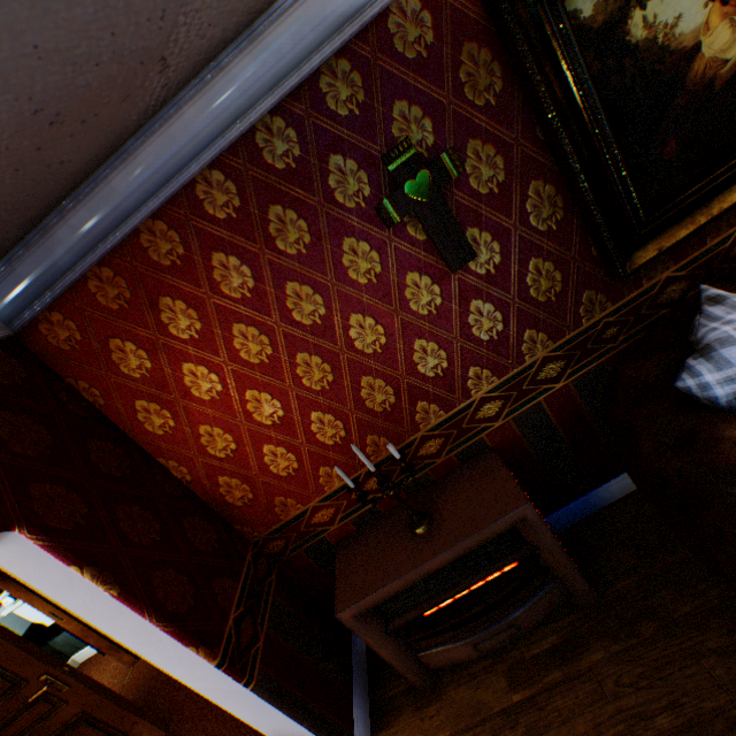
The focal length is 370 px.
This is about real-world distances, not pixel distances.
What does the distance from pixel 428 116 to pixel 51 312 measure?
6.68 feet

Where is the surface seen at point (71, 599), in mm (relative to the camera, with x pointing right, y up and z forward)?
(-1247, -976, 1550)

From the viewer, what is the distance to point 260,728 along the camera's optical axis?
6.36 feet

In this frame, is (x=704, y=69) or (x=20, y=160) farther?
(x=704, y=69)

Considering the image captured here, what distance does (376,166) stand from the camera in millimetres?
1696

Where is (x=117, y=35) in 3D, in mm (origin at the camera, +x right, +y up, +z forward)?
(-707, 941, 1040)

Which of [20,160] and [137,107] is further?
[137,107]

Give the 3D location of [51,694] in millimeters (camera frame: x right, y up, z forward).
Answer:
(-2529, -2602, 2938)

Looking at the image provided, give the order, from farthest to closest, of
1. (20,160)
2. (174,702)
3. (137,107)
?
(174,702) → (137,107) → (20,160)

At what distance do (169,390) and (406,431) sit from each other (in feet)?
4.44

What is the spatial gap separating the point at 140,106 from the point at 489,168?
1.46m

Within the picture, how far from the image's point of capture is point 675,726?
1.58m

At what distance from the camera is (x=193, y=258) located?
1784 millimetres

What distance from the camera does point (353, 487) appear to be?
198cm

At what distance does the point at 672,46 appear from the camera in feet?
5.20

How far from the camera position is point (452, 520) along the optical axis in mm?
1994

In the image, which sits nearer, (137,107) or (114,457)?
(137,107)

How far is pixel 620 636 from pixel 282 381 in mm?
2226

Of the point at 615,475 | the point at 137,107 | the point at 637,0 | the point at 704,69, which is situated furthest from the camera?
the point at 615,475

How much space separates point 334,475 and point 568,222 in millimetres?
1894

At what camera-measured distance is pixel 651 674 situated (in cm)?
174

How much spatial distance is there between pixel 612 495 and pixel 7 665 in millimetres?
4629

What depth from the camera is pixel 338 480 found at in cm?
229
